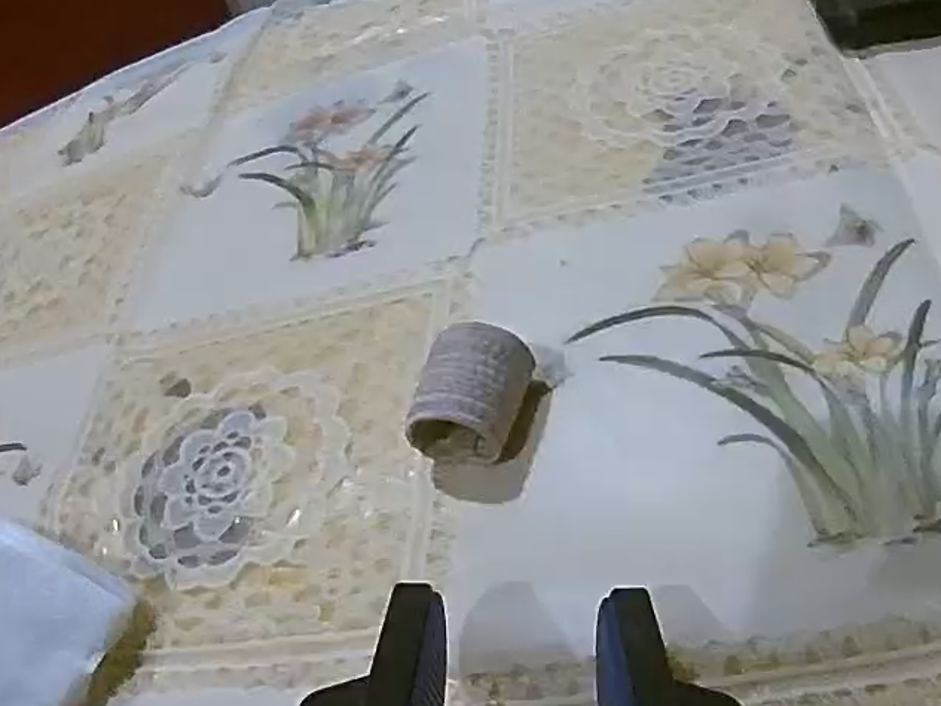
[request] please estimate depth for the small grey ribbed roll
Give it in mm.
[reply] approximately 167 millimeters
